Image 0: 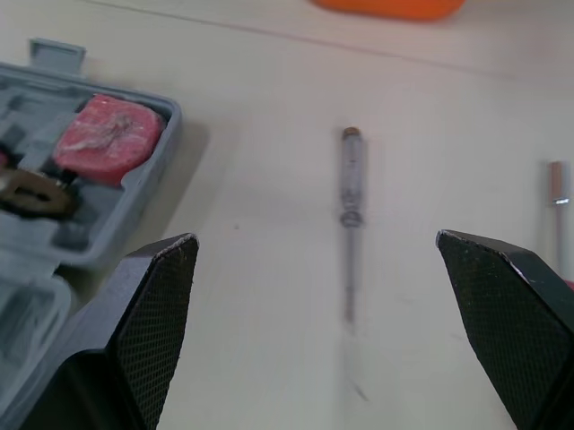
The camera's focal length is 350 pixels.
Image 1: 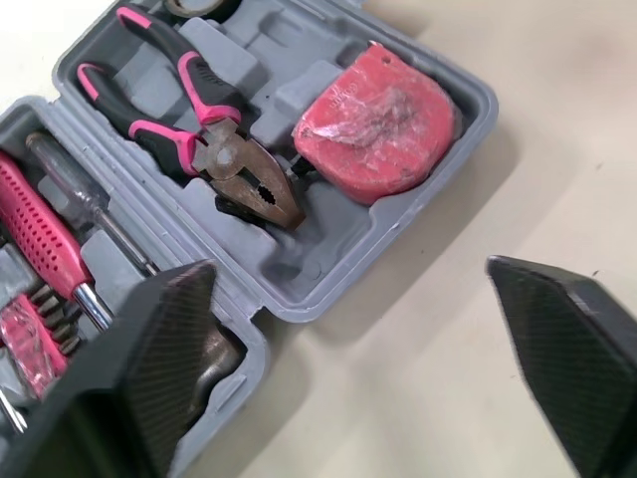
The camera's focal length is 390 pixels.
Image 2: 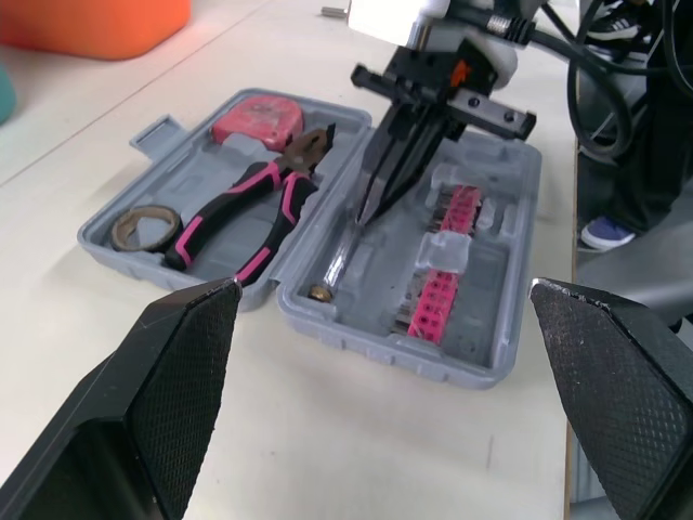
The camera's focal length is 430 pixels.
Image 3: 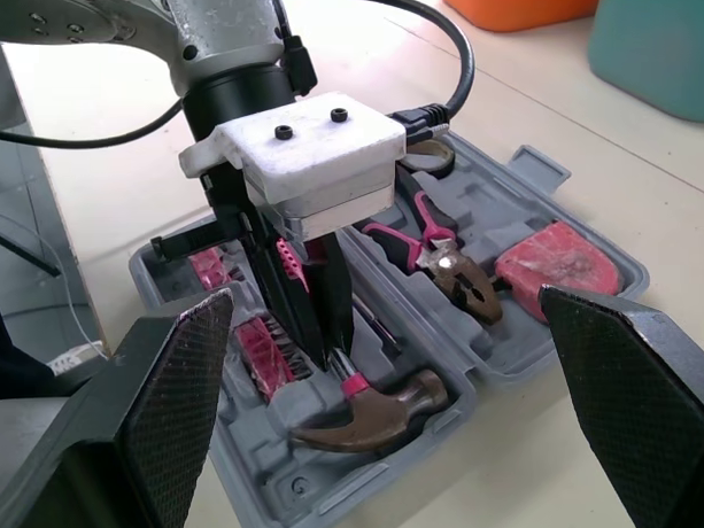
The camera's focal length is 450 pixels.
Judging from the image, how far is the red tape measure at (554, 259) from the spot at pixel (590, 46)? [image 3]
Measured in 3D, the distance from the red tape measure at (554, 259) to the spot at pixel (590, 46) is 262 mm.

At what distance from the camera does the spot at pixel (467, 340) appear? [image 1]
The spot at pixel (467, 340) has a depth from the camera of 135 mm.

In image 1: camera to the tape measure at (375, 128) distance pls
The tape measure at (375, 128) lies at roughly 146 mm from the camera.

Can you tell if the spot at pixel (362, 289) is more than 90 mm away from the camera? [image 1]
Yes

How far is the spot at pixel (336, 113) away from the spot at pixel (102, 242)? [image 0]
The direct distance between the spot at pixel (336, 113) and the spot at pixel (102, 242) works out to 166 mm.

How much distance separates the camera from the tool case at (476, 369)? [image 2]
The distance from the camera to the tool case at (476, 369) is 186 mm.

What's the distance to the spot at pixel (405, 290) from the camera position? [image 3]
The spot at pixel (405, 290) sits 252 mm from the camera.

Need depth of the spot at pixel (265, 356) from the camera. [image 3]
The depth of the spot at pixel (265, 356) is 232 mm.

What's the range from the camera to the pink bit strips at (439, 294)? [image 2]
The pink bit strips at (439, 294) lies at roughly 220 mm from the camera.

